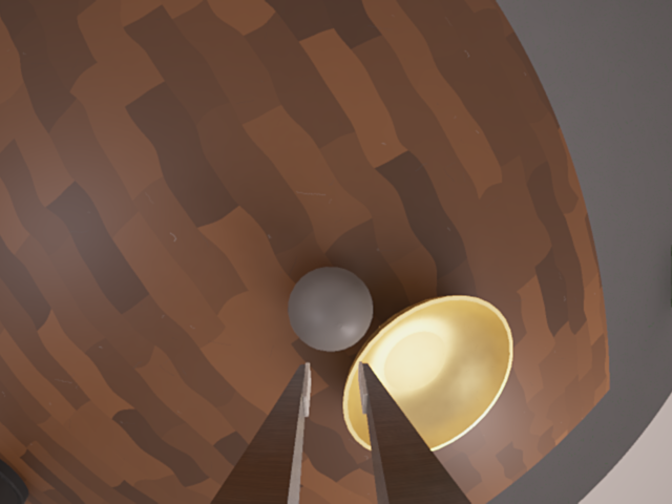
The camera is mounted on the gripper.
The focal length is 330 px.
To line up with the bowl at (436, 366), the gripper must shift right.
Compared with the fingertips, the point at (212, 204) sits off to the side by 8 centimetres left.
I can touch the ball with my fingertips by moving 0 centimetres left, 1 centimetre up and 5 centimetres forward.
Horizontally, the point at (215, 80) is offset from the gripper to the left.
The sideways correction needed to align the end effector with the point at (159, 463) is 17 centimetres left.
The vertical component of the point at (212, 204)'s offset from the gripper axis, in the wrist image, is 7 centimetres up.
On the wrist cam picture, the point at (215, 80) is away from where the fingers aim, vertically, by 15 centimetres up.
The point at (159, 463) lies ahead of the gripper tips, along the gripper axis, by 7 centimetres.
